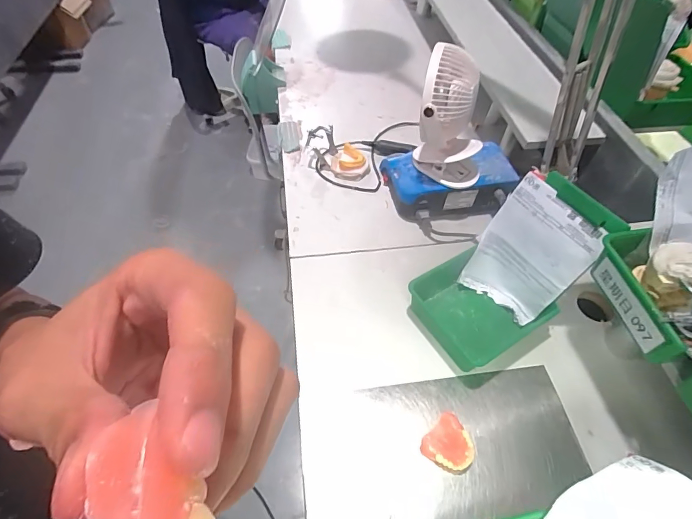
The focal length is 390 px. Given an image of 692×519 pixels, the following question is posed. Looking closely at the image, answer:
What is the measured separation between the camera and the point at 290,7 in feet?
4.84

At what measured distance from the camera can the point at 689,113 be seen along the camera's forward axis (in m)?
0.68

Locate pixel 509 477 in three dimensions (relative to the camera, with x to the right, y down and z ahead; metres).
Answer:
(0.211, 0.281, 0.501)

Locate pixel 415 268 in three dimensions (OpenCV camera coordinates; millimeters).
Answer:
(120, 15, 674)

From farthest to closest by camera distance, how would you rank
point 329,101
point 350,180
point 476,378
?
point 329,101 → point 350,180 → point 476,378

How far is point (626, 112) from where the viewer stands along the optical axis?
678 millimetres

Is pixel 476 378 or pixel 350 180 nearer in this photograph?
pixel 476 378

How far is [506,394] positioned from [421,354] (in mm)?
131

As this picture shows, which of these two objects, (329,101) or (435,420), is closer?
(435,420)

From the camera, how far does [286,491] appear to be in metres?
1.14

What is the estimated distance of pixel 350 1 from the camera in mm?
1444

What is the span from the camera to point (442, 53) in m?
0.59

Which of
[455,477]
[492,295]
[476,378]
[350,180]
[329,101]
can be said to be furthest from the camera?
[329,101]

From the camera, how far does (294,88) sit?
1.00 meters

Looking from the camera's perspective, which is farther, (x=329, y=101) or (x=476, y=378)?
(x=329, y=101)

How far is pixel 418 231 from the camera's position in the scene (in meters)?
0.72

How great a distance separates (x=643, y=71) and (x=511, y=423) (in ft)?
1.94

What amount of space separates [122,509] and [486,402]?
0.56 metres

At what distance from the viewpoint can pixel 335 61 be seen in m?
1.16

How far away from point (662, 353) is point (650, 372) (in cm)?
18.7

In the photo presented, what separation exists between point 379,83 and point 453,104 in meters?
0.48

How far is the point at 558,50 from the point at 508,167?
381 mm

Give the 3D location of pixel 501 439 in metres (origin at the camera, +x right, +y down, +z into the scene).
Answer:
(0.211, 0.244, 0.527)
